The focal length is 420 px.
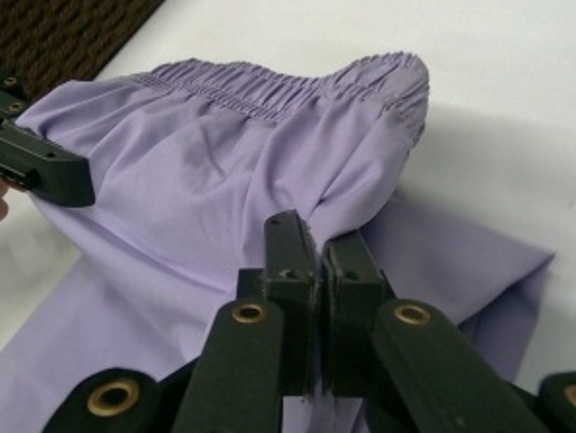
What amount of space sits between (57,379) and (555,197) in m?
0.228

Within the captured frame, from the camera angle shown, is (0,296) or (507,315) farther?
(0,296)

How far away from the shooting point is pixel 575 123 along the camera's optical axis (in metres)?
0.157

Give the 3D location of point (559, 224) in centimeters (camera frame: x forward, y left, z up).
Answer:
(14.2, -8.8, -0.2)

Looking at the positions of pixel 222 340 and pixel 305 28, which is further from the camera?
pixel 305 28

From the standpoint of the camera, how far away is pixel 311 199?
4.11 inches

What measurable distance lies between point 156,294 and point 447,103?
0.477ft

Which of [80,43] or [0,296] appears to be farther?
[80,43]

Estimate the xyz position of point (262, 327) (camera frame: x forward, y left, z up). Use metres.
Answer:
(0.066, 0.004, -0.017)

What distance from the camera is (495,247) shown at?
0.142m

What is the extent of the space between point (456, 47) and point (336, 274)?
0.555 feet

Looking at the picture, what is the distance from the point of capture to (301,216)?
0.104 metres

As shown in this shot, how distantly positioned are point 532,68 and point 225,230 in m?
0.146

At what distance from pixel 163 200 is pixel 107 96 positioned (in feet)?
0.200

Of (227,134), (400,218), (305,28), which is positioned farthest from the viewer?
(305,28)

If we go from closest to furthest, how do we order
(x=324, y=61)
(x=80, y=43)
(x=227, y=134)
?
(x=227, y=134) < (x=324, y=61) < (x=80, y=43)

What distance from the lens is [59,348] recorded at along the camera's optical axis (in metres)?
0.210

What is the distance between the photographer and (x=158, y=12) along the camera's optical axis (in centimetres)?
40.9

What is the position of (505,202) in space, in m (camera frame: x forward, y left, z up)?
(0.154, -0.077, 0.005)

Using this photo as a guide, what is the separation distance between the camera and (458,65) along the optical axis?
19.7cm

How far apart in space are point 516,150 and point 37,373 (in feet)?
0.787

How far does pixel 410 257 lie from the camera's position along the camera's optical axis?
0.144 meters

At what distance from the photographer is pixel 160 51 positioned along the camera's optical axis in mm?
362
